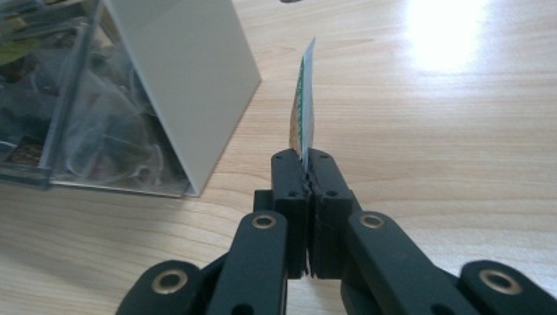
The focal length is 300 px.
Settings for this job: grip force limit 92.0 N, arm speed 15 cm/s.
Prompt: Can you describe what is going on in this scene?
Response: A black gripper has its jaws closed on a thin, flat item that is seen nearly edge-on. To the left is a white unit with clear drawers that have assorted items inside. Much of the rest of the view is bare surface with a pale wood grain.

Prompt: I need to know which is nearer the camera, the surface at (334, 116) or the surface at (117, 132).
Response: The surface at (117, 132).

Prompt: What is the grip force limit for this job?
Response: The grip force limit is 92.0 N.

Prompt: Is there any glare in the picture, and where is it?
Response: Yes, there is a bright patch of glare on the table near the upper right.

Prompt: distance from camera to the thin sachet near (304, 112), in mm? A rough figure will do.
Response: 109 mm.

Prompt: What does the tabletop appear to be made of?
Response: It appears to be light-coloured wood or a wood-effect laminate.

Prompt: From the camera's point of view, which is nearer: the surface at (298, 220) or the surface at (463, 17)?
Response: The surface at (298, 220).

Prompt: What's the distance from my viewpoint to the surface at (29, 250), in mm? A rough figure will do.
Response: 212 mm.

